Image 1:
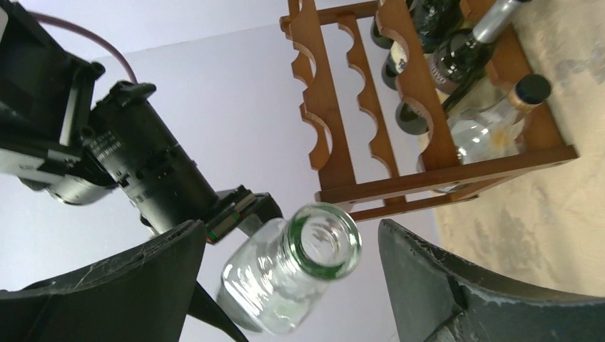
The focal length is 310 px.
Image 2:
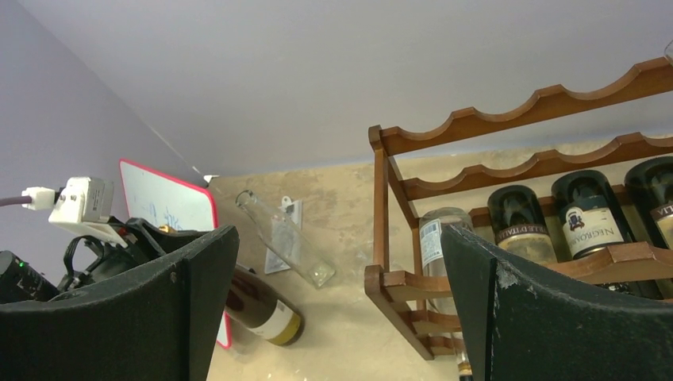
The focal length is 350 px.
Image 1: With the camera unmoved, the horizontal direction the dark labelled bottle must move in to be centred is left.
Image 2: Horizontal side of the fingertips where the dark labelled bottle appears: right
